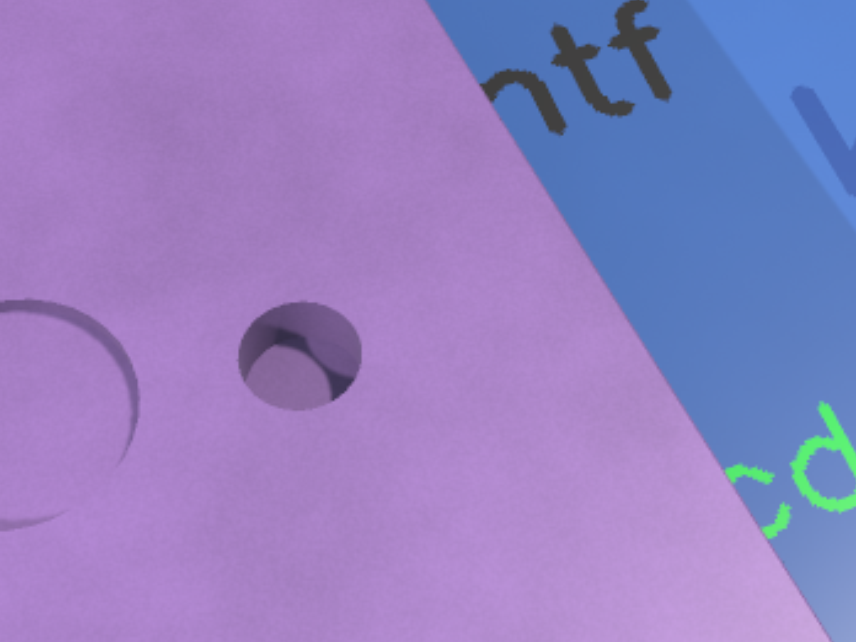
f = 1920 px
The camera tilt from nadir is 30°.
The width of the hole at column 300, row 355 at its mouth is 20 millimeters.
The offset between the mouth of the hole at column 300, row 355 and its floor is 12 millimeters.
